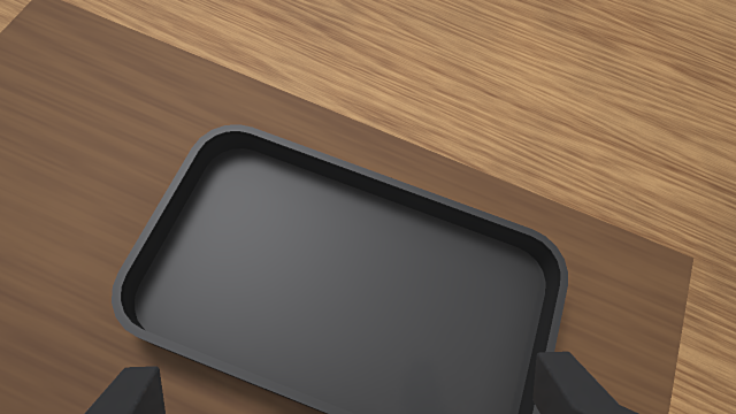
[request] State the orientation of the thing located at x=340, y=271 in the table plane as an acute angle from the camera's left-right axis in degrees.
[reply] 20
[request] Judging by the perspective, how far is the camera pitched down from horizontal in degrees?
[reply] 66
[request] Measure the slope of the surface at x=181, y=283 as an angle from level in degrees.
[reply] 0
